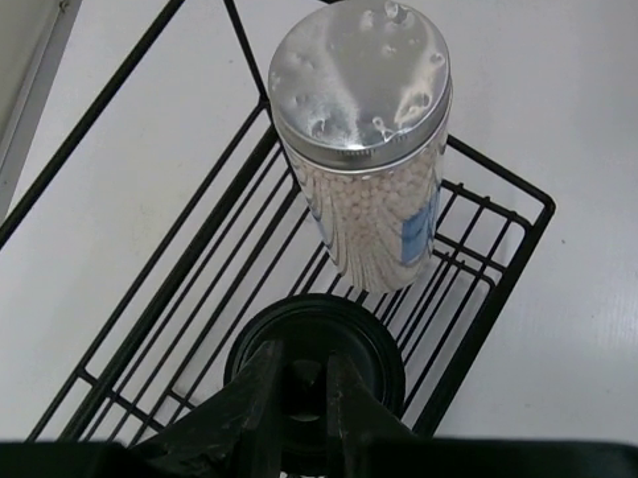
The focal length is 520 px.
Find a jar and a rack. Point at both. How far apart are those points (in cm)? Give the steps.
Jar: at (361, 69), depth: about 15.9 cm
Rack: at (152, 363), depth: about 44.7 cm
Difference in the image plane: about 20.4 cm
Depth difference = 44.7 - 15.9 = 28.8 cm
Straight-line distance = sqrt(difference in the image plane^2 + depth difference^2) = sqrt(20.4^2 + 28.8^2) = 35.3 cm
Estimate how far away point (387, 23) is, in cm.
16.3
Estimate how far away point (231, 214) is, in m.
0.47
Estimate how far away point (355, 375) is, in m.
0.12
